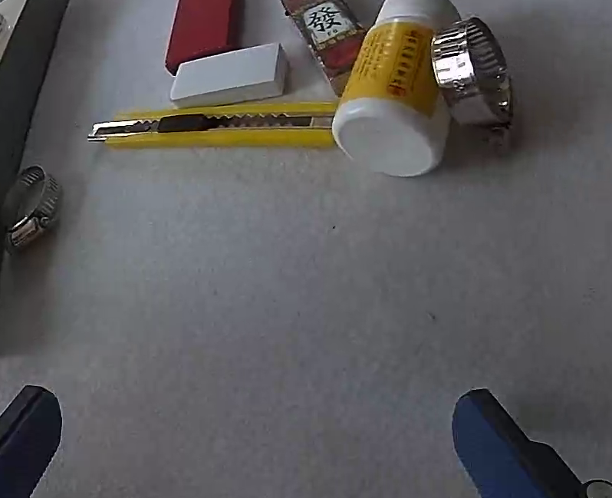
the white block at pixel x=230, y=83 camera depth:
18.2 cm
pixel x=245, y=78 or the grey table at pixel x=326, y=313 farther away:
pixel x=245, y=78
depth to the red case at pixel x=207, y=18:
20.7 cm
distance from camera to the small dark red box at pixel x=325, y=33:
17.8 cm
pixel x=532, y=54 distance from viewpoint:
15.9 cm
